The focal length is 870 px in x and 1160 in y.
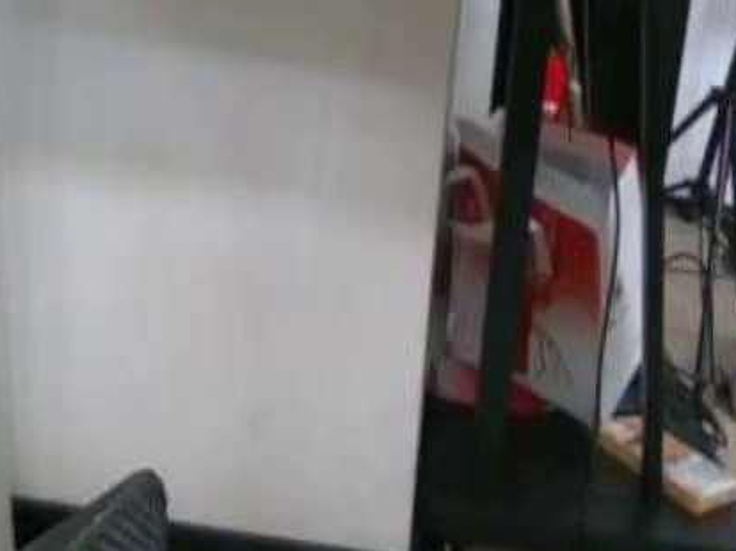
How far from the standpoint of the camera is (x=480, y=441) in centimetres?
102.0

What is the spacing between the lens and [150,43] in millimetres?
847

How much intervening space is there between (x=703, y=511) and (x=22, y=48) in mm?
837

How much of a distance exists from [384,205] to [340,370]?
0.457 ft

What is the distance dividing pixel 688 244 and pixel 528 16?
1731 mm

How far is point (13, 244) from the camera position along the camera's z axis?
2.970 ft

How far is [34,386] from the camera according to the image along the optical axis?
93.7cm

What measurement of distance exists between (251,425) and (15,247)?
26.9cm

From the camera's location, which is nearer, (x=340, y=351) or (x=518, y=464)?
(x=340, y=351)

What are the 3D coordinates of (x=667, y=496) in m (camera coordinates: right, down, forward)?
(0.378, 0.208, 1.039)

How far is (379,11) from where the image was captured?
0.819 m

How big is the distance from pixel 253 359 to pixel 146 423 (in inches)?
5.13

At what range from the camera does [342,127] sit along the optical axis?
84.5cm

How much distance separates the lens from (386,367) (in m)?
0.893

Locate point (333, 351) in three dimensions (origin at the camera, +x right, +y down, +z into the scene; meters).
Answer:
(-0.031, 0.060, 0.895)

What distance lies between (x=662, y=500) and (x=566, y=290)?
9.08 inches

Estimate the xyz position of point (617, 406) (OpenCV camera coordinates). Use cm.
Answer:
(32.1, 12.5, 107.0)

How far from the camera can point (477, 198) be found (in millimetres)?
1069

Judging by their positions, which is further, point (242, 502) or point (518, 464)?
point (518, 464)

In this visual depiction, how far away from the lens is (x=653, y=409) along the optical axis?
0.992 metres
